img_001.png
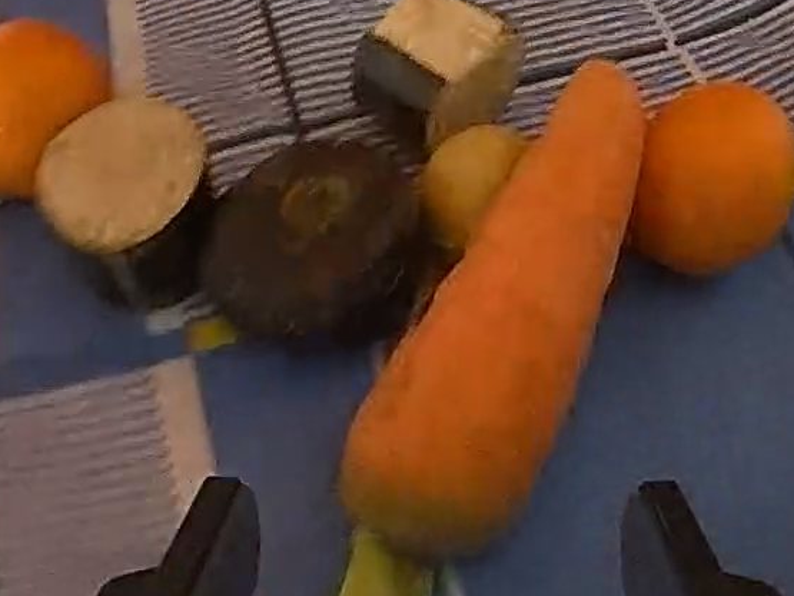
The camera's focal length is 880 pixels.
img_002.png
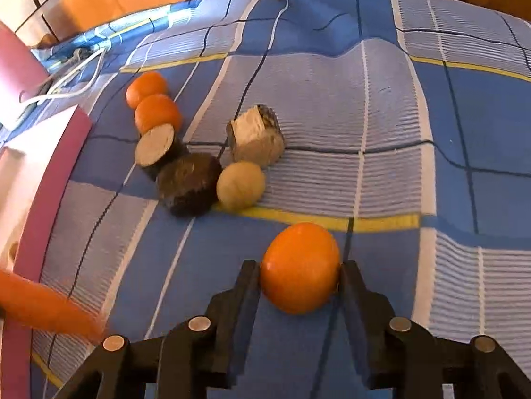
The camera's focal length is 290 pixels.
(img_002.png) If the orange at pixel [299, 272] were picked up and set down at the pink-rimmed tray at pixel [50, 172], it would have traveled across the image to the left.
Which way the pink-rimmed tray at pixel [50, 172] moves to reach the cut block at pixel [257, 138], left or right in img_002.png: right.
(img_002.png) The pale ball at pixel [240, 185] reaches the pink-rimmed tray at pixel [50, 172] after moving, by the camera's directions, 0.188 m to the left, 0.013 m up and 0.030 m forward.
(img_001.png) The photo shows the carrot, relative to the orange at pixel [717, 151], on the left.
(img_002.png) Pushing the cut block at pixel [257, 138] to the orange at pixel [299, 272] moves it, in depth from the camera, closer
